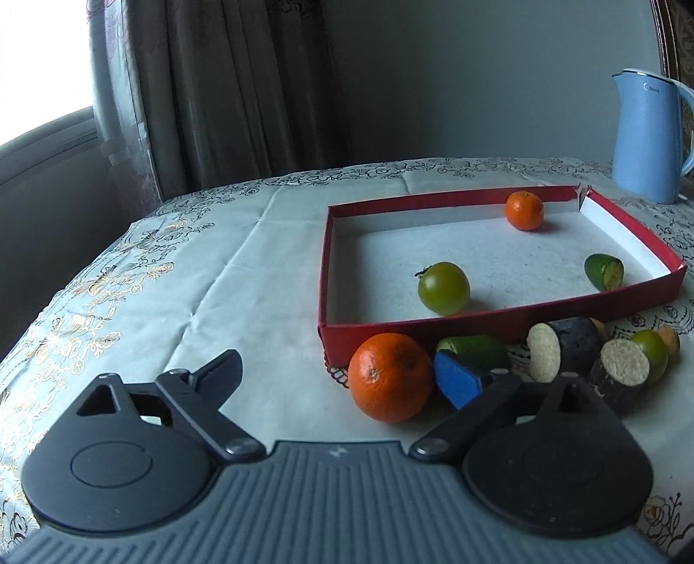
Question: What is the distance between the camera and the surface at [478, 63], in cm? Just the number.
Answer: 86.0

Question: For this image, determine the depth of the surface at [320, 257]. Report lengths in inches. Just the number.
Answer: 12.1

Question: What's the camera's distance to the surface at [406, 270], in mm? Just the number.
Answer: 265

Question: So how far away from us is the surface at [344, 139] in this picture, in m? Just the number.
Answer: 1.251

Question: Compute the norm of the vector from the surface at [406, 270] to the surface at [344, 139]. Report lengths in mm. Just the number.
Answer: 1131

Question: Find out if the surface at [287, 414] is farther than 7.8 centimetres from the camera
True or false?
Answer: True

